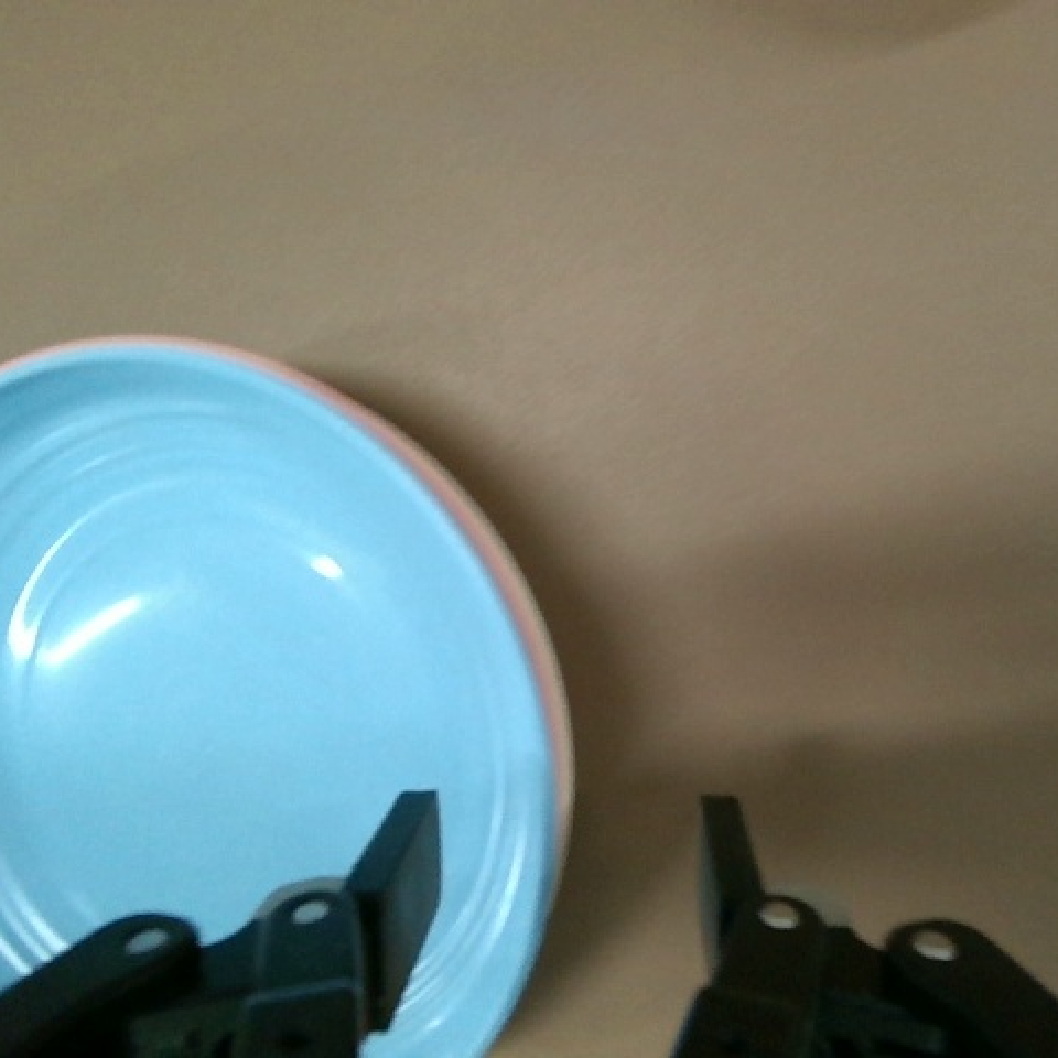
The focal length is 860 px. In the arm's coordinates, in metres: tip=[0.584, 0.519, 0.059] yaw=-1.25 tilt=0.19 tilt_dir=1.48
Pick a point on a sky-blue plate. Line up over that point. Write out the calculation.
Sky-blue plate: at (206, 704)
Where the gripper would land: (625, 753)
Error right in the picture ~ -0.118 m
Error up in the picture ~ 0.011 m
Picture right, in the arm's axes = (cos(yaw), sin(yaw)) = (cos(-1.25), sin(-1.25)) = (0.315, -0.949)
Picture up, in the arm's axes = (-sin(yaw), cos(yaw)) = (0.949, 0.315)
Move = error right * picture right + error up * picture up = -0.118 * (0.315, -0.949) + 0.011 * (0.949, 0.315) = (-0.027, 0.115) m
Goal = tip + move = (0.584, 0.519) + (-0.027, 0.115) = (0.557, 0.634) m
Length of the move = sqrt((-0.027)**2 + 0.115**2) = 0.118 m
Lined up already (within 0.02 m)? 0.118 >= 0.02, so no
